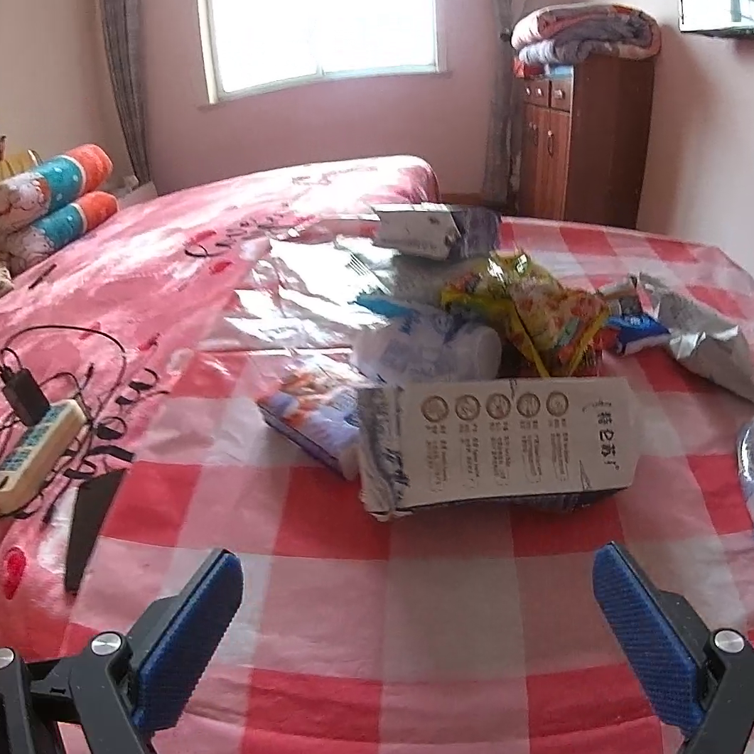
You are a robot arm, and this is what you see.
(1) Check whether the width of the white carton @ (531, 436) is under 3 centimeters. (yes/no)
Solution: no
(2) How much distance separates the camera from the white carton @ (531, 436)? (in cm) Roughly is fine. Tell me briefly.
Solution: Relative to the camera, the white carton @ (531, 436) sits at a depth of 19 centimeters.
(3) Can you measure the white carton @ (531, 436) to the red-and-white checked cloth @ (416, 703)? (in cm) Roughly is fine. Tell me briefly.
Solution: The estimated distance from the red-and-white checked cloth @ (416, 703) to the white carton @ (531, 436) is 12 centimeters.
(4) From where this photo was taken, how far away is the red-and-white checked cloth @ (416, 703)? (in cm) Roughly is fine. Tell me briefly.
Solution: The distance between the lens and the red-and-white checked cloth @ (416, 703) is 15 centimeters.
